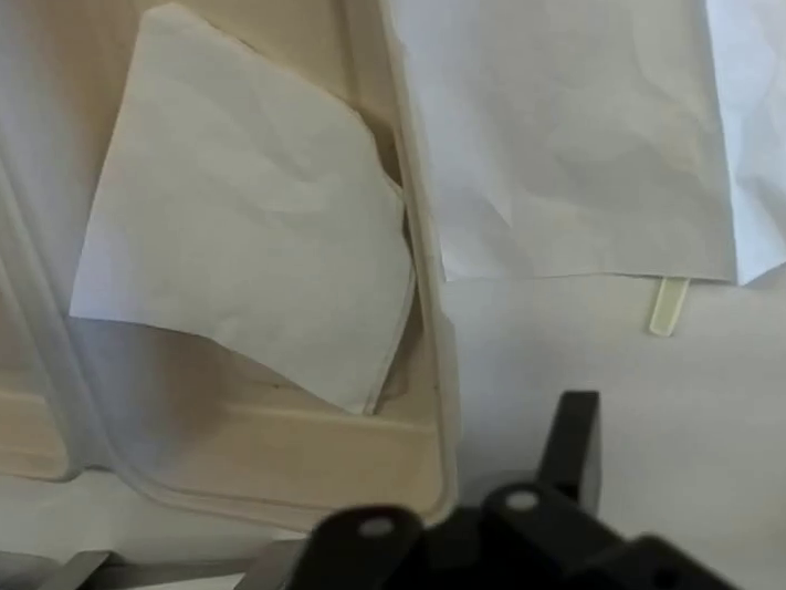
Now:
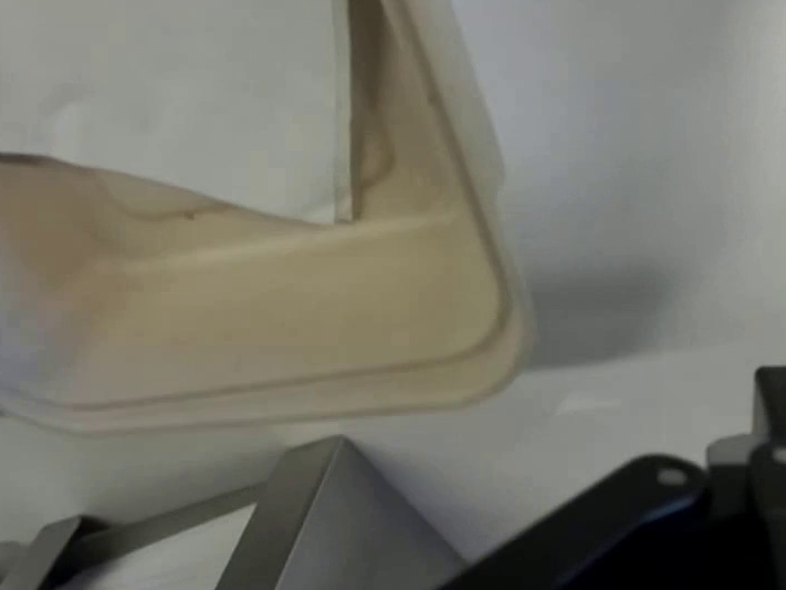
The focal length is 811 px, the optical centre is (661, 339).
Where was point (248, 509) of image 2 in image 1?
[237, 576]
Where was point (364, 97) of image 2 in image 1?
[401, 354]
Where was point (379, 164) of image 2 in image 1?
[398, 389]
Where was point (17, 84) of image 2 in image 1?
[211, 301]
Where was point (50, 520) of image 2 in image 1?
[84, 549]
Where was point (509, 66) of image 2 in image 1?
[487, 357]
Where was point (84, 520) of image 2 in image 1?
[111, 555]
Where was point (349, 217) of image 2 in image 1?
[370, 413]
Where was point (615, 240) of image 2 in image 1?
[526, 463]
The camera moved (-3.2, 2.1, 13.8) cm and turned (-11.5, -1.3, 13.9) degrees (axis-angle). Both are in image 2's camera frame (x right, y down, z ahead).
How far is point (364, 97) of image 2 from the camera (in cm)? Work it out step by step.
Match in image 1: (401, 354)
Lens distortion: small
Without the rotation = (401, 354) rotated by (11.5, 1.3, -13.9) degrees = (410, 252)
Parallax in y = 252 − 97 = 155 px
Pixels from centre = 252 − 339 = -87 px
Depth = (focal length × move down − pixels from centre × move ahead) / parallax = (811 × 2.1 − (-87) × 13.8) / 155 = (1703.1 − (-1200.6)) / 155 = 2903.7 / 155 = 18.7 cm
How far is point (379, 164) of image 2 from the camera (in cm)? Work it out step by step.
Match in image 1: (398, 389)
Lens distortion: small
Without the rotation = (398, 389) rotated by (11.5, 1.3, -13.9) degrees = (418, 287)
Parallax in y = 287 − 164 = 123 px
Pixels from centre = 287 − 339 = -52 px
Depth = (focal length × move down − pixels from centre × move ahead) / parallax = (811 × 2.1 − (-52) × 13.8) / 123 = (1703.1 − (-717.6)) / 123 = 2420.7 / 123 = 19.7 cm
